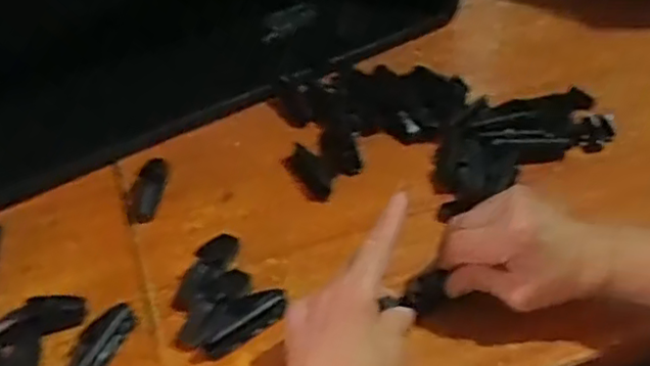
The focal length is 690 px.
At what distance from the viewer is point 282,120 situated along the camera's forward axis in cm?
72.0

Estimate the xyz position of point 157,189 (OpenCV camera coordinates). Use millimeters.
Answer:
(-154, 6, 637)

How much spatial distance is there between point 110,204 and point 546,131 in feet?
1.407

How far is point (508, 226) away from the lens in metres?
0.482

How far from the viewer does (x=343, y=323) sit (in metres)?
0.432

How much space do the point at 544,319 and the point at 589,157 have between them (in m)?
0.227

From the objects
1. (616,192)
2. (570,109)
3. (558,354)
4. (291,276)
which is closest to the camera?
(558,354)

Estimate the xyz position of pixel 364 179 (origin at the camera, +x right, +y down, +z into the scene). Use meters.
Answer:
(0.037, -0.003, 0.648)

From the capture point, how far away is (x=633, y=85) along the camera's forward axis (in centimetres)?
78.5

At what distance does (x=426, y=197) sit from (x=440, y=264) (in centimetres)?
12.2

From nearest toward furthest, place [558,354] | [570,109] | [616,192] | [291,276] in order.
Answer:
[558,354] → [291,276] → [616,192] → [570,109]

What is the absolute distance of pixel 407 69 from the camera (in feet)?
2.703

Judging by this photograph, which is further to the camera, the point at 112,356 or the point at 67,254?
the point at 67,254

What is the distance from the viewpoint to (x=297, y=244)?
0.588 m

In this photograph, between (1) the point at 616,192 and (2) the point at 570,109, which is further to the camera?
(2) the point at 570,109

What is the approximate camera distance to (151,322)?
53.0 centimetres

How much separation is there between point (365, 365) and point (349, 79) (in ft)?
1.255

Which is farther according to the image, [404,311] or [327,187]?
[327,187]

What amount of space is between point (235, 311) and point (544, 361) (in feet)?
0.743

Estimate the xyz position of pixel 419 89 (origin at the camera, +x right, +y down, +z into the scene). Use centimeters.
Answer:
(10.4, -10.3, 76.5)

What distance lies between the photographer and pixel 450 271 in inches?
20.22

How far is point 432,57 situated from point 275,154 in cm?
29.1

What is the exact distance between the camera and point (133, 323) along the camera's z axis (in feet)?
1.738
